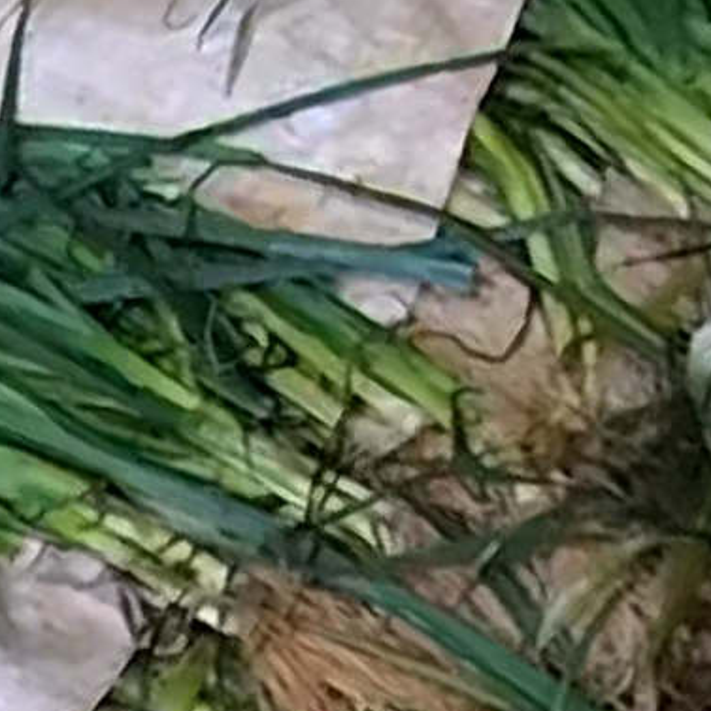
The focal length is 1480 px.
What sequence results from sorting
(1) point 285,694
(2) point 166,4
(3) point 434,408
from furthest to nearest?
1. (2) point 166,4
2. (3) point 434,408
3. (1) point 285,694

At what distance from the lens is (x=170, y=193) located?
836 millimetres

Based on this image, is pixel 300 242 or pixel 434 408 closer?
pixel 434 408

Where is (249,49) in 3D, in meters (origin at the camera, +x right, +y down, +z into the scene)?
(-0.063, -0.180, 0.873)

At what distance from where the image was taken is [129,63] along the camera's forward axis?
0.893m

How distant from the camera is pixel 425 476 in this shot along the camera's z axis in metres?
0.696

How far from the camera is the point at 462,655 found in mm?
649

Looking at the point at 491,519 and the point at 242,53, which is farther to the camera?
the point at 242,53

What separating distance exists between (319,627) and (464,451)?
0.113m

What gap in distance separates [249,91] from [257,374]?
197mm

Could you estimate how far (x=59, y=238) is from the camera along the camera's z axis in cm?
81.8

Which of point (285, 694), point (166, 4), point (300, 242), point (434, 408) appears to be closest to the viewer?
point (285, 694)

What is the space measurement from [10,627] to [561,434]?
0.897 feet

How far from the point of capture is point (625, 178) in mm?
855

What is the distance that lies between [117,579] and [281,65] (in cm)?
34.8

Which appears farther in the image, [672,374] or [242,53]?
[242,53]

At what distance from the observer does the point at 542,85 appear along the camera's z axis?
2.879 feet

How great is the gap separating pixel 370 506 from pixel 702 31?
0.374 m

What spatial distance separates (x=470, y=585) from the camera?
2.161 ft

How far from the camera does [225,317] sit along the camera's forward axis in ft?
2.585

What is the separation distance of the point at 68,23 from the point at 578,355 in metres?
0.377

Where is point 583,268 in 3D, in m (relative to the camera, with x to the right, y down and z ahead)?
(0.115, -0.044, 0.761)

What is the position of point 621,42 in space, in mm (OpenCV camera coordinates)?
(152, -180, 873)
